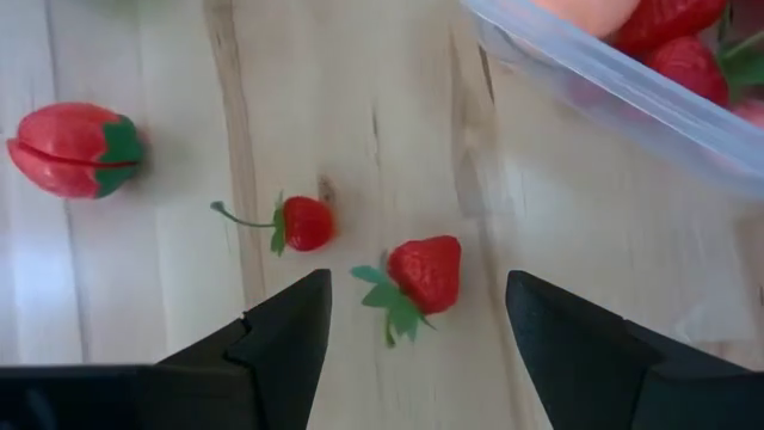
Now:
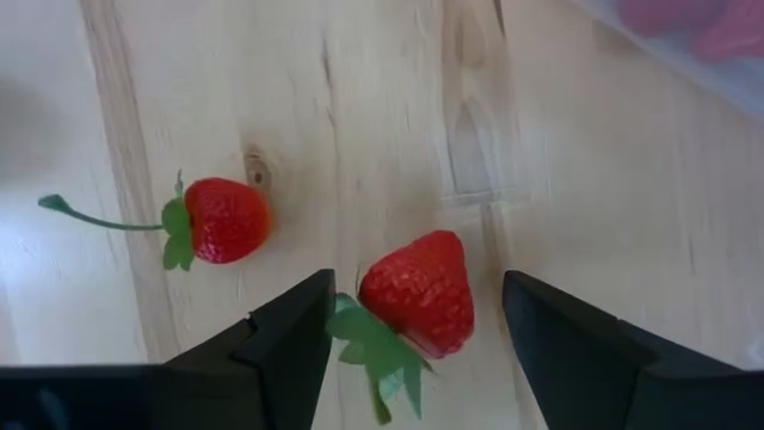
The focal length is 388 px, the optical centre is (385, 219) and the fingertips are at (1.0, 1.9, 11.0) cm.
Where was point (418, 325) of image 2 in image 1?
[419, 294]
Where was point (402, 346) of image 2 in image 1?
[407, 303]
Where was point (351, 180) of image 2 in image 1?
[390, 201]
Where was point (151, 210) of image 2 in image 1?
[254, 214]
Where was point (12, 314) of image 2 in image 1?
[163, 281]
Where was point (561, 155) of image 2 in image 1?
[534, 186]
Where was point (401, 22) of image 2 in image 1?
[425, 98]
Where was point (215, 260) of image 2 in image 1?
[299, 249]
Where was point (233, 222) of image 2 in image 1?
[310, 225]
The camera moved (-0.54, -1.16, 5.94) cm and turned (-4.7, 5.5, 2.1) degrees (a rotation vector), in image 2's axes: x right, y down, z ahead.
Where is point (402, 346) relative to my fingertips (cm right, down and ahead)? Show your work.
In image 1: (407, 303)
Lens distortion: small
Without the rotation = (407, 303) rotated by (4.7, -5.5, -2.1) degrees = (372, 270)
Shift in y = 270 - 346 = -76 px
Pixels from centre = 270 - 219 = 51 px
Depth = (focal length * move down - pixels from centre * move ahead) / shift = (388 * (-1.16) - 51 * 5.94) / (-76) = (-450.08 - 302.94) / (-76) = -753.02 / (-76) = 9.9 cm
Right of the camera = (x - centre x) * depth / focal length = (402 - 385) * 9.9 / 388 = 0.4 cm
Down from the camera = (y - centre y) * depth / focal length = (346 - 219) * 9.9 / 388 = 3.2 cm
Offset = (right, down, depth) - fingertips = (0.4, 3.2, 9.9) - (1.0, 1.9, 11.0) = (-0.6, 1.3, -1.1) cm
Is that point where the fingertips would close? yes
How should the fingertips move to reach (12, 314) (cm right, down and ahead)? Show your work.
In image 1: (163, 281)
Lens distortion: small
Without the rotation = (163, 281) rotated by (4.7, -5.5, -2.1) degrees = (115, 261)
Shift in x = 115 - 12 = 103 px
Pixels from centre = 115 - 385 = -270 px
Depth = (focal length * move right - pixels from centre * move ahead) / shift = (388 * (-0.54) - (-270) * 5.94) / 103 = (-209.52 - (-1603.8)) / 103 = 1394.28 / 103 = 13.5 cm
Right of the camera: about -13.1 cm
Down from the camera: about 3.4 cm
Offset = (right, down, depth) - fingertips = (-13.1, 3.4, 13.5) - (1.0, 1.9, 11.0) = (-14.1, 1.5, 2.5) cm
Is that point where the fingertips would close? no
